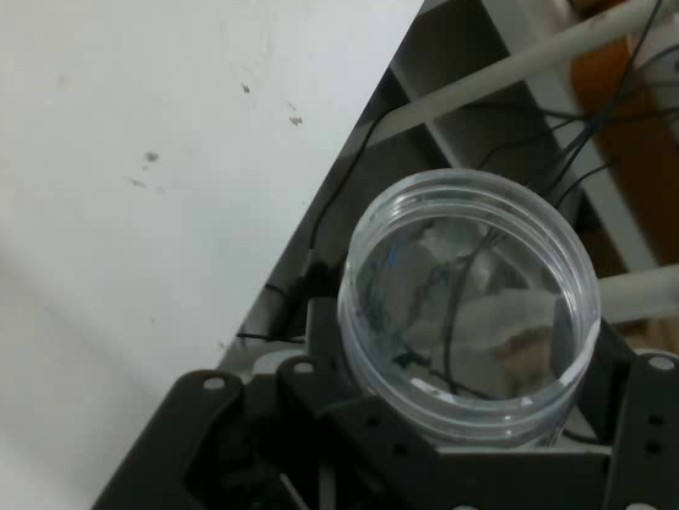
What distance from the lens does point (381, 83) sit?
1.55m

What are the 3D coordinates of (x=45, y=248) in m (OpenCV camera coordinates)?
(-0.142, -0.003, 0.360)

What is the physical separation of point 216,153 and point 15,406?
191 mm

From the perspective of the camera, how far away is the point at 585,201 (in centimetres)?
163.2

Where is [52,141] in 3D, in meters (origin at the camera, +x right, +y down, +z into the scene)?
(-0.145, -0.057, 0.374)

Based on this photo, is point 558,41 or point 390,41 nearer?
point 390,41

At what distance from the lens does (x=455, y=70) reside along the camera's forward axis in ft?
4.47

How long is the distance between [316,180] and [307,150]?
2.3 cm

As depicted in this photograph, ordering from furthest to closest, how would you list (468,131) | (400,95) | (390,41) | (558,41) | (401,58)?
(400,95), (468,131), (401,58), (558,41), (390,41)

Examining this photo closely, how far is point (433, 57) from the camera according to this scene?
4.311ft

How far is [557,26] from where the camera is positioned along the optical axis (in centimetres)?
115.9

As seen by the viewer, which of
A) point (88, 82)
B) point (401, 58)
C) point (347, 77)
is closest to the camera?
point (88, 82)

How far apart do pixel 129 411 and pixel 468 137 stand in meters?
1.07

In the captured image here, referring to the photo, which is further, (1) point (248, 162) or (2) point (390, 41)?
(2) point (390, 41)

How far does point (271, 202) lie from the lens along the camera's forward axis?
482 millimetres

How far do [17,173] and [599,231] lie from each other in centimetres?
137.6

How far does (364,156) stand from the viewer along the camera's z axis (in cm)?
143.6

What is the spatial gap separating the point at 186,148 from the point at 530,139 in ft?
3.91

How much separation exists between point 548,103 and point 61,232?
0.94 metres

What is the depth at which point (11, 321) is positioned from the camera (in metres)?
0.34

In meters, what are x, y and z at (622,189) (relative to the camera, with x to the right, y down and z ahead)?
(0.456, -0.106, 1.211)

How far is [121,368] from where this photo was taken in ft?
1.24

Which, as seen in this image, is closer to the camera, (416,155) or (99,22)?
(99,22)
